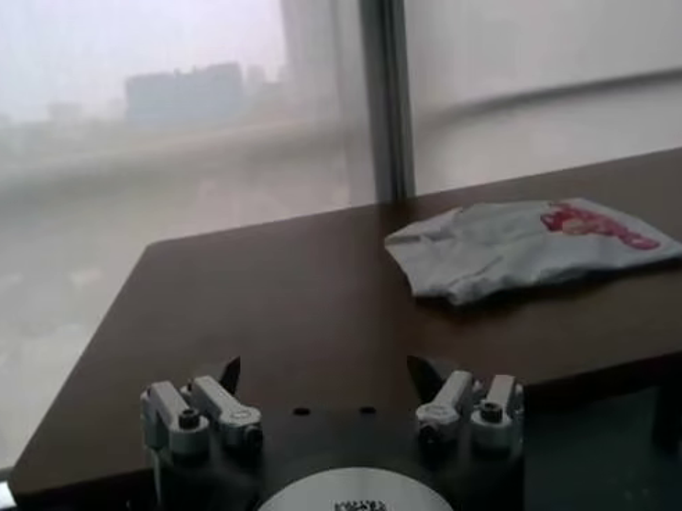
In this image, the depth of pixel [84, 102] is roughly 81 centimetres.
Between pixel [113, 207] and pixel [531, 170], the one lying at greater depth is pixel [531, 170].
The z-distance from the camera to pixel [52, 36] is 77 centimetres.
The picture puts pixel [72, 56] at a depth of 79 centimetres.
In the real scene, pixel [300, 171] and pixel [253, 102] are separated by 16 centimetres, point to point.
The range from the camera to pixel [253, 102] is 88 centimetres.
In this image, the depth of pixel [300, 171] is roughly 93 centimetres.
